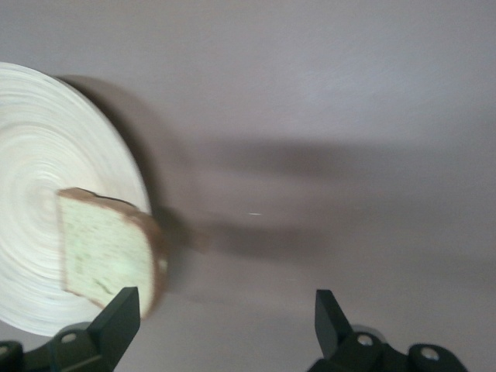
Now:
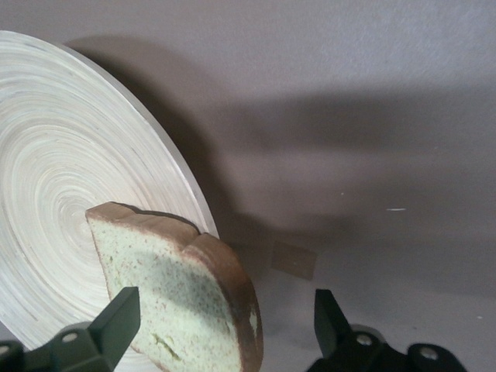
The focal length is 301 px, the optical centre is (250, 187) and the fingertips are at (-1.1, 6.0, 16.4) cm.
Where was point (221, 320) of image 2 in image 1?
[145, 262]
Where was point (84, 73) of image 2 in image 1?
[79, 103]
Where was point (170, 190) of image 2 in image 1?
[124, 184]
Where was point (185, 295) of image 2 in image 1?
[123, 248]
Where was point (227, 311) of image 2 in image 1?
[149, 256]
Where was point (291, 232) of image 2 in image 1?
[196, 221]
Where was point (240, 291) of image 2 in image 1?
[157, 246]
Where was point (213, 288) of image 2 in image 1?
[144, 242]
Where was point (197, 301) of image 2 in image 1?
[131, 251]
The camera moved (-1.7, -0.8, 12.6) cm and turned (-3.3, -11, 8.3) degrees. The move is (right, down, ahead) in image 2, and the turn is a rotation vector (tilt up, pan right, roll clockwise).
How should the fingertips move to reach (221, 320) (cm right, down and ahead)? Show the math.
Match in image 1: (145, 262)
Lens distortion: small
Corrected for the turn = (145, 262) rotated by (3.3, 11, -8.3) degrees = (217, 251)
Parallax in y = 251 − 320 = -69 px
Pixels from centre = 251 − 187 = 64 px
Depth = (focal length × move down − pixels from centre × move ahead) ÷ parallax = (301 × (-0.8) − 64 × 12.6) ÷ (-69) = (-240.8 − 806.4) ÷ (-69) = -1047.2 ÷ (-69) = 15.2 cm
Right of the camera = (x − centre x) × depth ÷ focal length = (221 − 250) × 15.2 ÷ 301 = -1.5 cm
Down from the camera = (y − centre y) × depth ÷ focal length = (320 − 187) × 15.2 ÷ 301 = 6.7 cm
Offset = (right, down, depth) − fingertips = (-1.5, 6.7, 15.2) − (-1.1, 6.0, 16.4) = (-0.4, 0.7, -1.2) cm
Between the fingers? yes
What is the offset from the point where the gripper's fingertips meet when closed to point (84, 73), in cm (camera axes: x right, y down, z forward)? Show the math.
Match in image 1: (79, 103)
Lens distortion: small
Corrected for the turn = (79, 103) rotated by (3.3, 11, -8.3) degrees = (136, 112)
Parallax in x = 136 − 84 = 52 px
Pixels from centre = 136 − 250 = -114 px
Depth = (focal length × move right − pixels from centre × move ahead) ÷ parallax = (301 × (-1.7) − (-114) × 12.6) ÷ 52 = (-511.7 − (-1436.4)) ÷ 52 = 924.7 ÷ 52 = 17.8 cm
Right of the camera = (x − centre x) × depth ÷ focal length = (84 − 250) × 17.8 ÷ 301 = -9.8 cm
Down from the camera = (y − centre y) × depth ÷ focal length = (73 − 187) × 17.8 ÷ 301 = -6.7 cm
Offset = (right, down, depth) − fingertips = (-9.8, -6.7, 17.8) − (-1.1, 6.0, 16.4) = (-8.7, -12.7, 1.4) cm
Between the fingers? no
